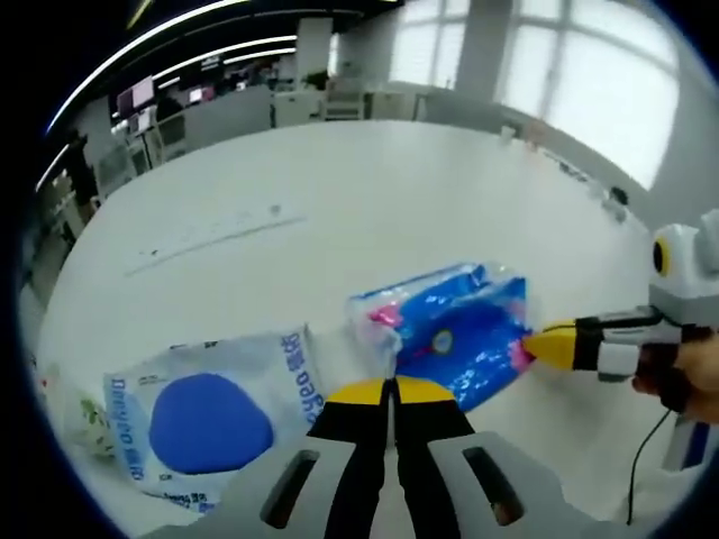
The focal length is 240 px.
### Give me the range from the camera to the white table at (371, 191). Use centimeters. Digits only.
34.4

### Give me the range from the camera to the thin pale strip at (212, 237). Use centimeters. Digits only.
24.6

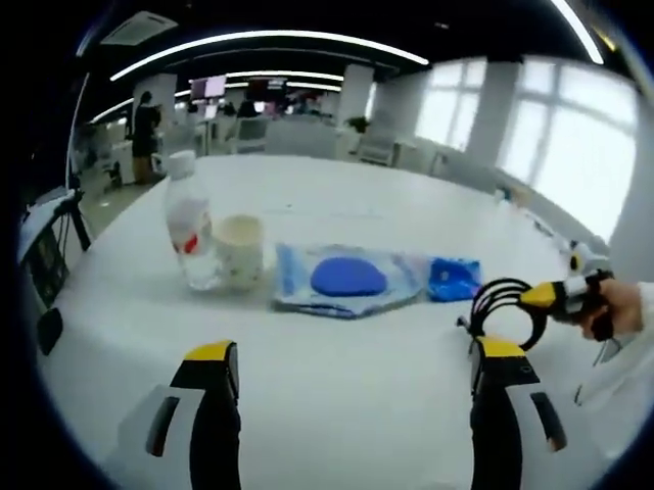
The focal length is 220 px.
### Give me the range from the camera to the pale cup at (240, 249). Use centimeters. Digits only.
21.8

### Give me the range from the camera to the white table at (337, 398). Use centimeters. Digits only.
17.7

